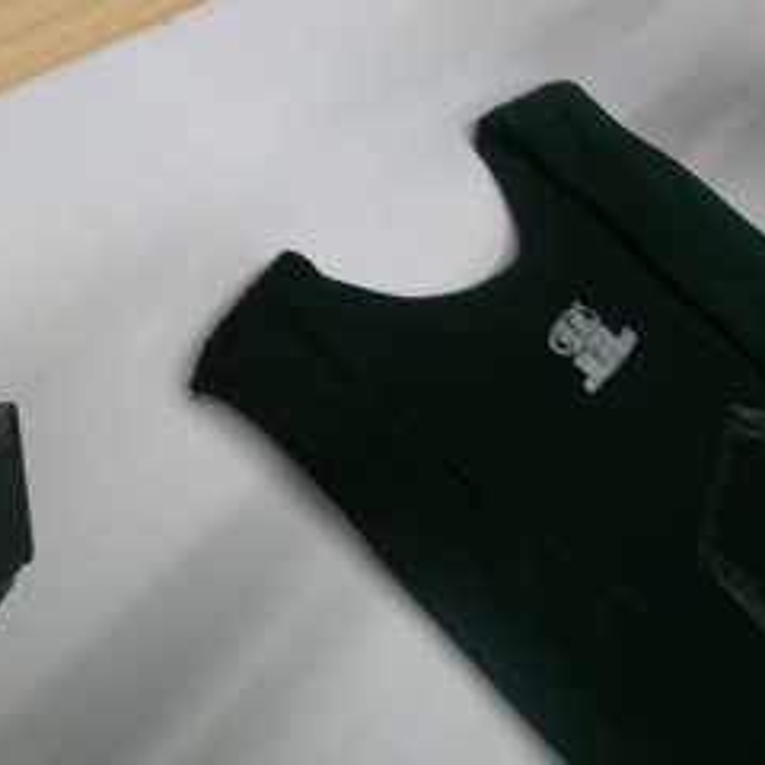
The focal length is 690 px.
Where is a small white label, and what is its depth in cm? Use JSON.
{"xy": [581, 339], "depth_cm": 22.4}
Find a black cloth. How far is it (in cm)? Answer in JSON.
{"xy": [514, 482], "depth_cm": 19.5}
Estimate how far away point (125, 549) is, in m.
0.170
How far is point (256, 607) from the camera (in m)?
0.169
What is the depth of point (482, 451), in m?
0.198
